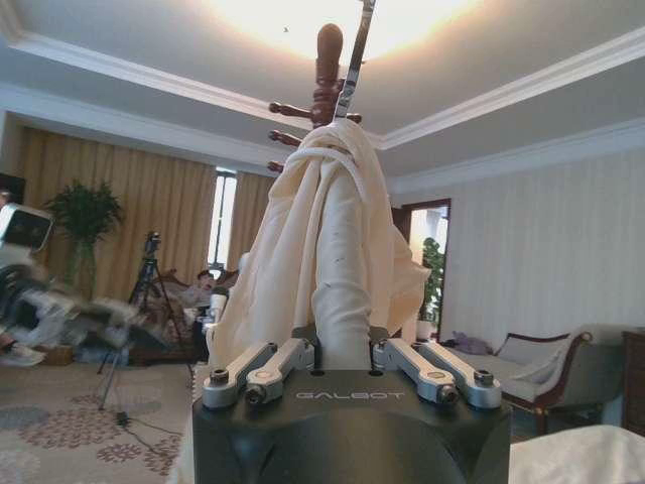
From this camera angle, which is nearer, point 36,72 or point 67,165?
point 36,72

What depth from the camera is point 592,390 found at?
2827 mm

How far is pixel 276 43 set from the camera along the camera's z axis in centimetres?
275.1

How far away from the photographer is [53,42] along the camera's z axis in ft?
9.919

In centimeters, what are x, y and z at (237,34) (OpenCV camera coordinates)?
(-55.5, -143.4, 268.8)

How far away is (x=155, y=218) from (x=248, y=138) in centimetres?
154.4

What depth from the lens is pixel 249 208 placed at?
5.479 metres

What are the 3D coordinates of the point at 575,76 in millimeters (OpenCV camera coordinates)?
(1712, -1115, 2598)

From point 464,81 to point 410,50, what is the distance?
1.988 ft

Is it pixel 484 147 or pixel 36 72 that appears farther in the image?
pixel 484 147

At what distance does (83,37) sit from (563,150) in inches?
164.39

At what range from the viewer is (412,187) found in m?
5.584

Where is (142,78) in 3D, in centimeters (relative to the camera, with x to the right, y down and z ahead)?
(-149.2, -140.8, 332.5)

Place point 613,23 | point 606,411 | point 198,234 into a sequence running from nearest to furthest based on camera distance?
point 613,23
point 606,411
point 198,234

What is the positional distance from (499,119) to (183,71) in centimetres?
270.2

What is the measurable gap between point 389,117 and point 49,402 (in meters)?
3.650

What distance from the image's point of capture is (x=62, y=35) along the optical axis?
114.89 inches

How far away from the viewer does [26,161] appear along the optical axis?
4.182 meters

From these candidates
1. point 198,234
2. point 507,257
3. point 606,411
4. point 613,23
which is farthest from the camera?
point 198,234

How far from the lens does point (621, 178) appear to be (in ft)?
10.482

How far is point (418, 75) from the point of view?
302.1 centimetres

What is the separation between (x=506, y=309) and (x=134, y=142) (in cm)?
439.3

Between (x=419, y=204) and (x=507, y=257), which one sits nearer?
(x=507, y=257)
